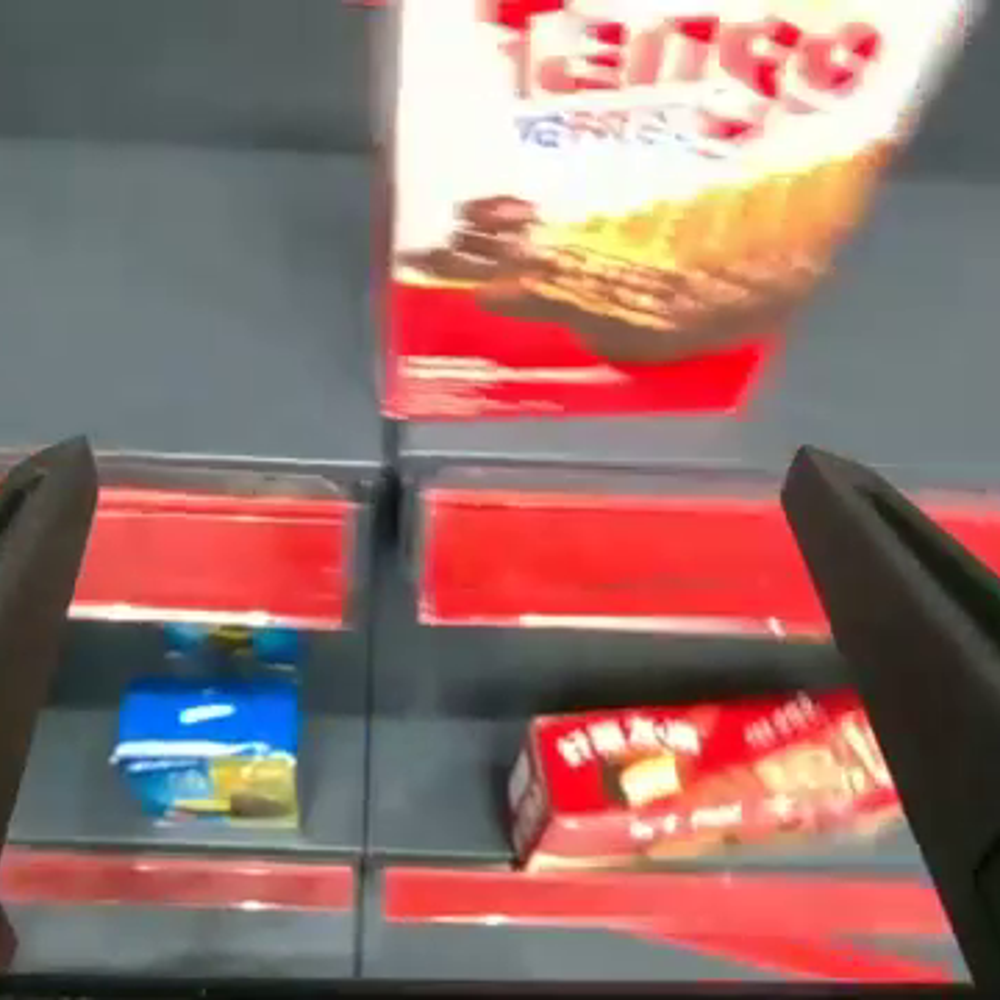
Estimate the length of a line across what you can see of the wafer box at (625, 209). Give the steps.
True size ≈ 10.1 cm
Edge pixels: (393, 209), (862, 209)
Apparent size = 862 − 393 = 469 px
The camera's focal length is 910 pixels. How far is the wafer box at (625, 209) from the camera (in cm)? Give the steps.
Distance = focal length × true size ÷ apparent size = 910 × 10.1 ÷ 469 = 19.6 cm
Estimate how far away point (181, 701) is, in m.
0.496
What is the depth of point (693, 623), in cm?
25.2
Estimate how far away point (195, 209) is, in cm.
30.1
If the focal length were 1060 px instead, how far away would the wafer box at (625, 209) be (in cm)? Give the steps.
Distance = focal length × true size ÷ apparent size = 1060 × 10.1 ÷ 469 = 22.8 cm
